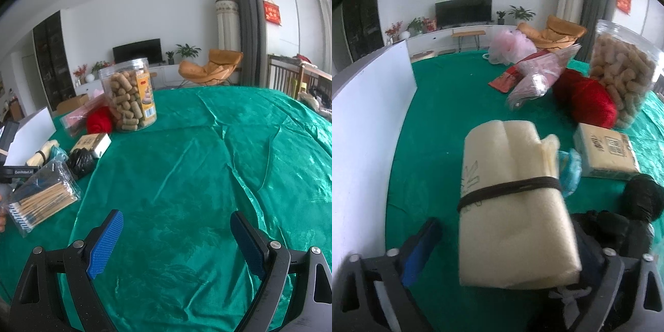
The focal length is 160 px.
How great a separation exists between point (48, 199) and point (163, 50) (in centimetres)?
289.5

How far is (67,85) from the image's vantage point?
2.43m

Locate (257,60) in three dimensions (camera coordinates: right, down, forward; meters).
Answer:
(1.339, -1.615, 1.670)

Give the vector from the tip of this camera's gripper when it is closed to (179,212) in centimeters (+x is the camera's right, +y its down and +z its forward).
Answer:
(0.7, 1.3, 4.5)

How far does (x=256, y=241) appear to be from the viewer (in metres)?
0.07

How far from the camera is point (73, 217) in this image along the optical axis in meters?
0.18

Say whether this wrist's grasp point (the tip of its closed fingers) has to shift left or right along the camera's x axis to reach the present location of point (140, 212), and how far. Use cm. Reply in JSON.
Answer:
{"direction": "left", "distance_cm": 4.0}

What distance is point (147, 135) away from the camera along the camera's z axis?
0.31 meters

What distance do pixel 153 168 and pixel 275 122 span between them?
312mm

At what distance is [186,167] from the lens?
0.23 meters

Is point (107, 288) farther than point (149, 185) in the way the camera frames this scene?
No

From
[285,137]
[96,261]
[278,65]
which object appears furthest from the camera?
[278,65]

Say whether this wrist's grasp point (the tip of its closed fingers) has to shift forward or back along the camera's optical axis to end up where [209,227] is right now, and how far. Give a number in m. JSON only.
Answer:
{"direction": "forward", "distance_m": 0.025}

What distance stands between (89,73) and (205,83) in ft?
7.38

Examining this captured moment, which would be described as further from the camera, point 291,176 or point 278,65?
point 278,65

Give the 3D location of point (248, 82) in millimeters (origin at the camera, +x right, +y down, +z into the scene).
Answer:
(1312, -1358, 2032)

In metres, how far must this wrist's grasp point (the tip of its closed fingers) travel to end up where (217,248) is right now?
0.06

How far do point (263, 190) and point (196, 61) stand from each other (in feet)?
9.53

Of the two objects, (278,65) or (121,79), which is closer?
(121,79)

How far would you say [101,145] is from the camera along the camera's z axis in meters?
0.28

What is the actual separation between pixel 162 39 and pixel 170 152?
2.83 m

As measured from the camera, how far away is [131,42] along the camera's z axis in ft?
6.87

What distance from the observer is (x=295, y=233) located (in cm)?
12.1

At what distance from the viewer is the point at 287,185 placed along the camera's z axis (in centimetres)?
17.2

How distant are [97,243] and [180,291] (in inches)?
3.66

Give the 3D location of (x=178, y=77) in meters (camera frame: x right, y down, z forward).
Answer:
(0.203, -1.536, 2.416)

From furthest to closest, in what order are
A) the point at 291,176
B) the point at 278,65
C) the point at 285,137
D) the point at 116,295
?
the point at 278,65, the point at 285,137, the point at 291,176, the point at 116,295
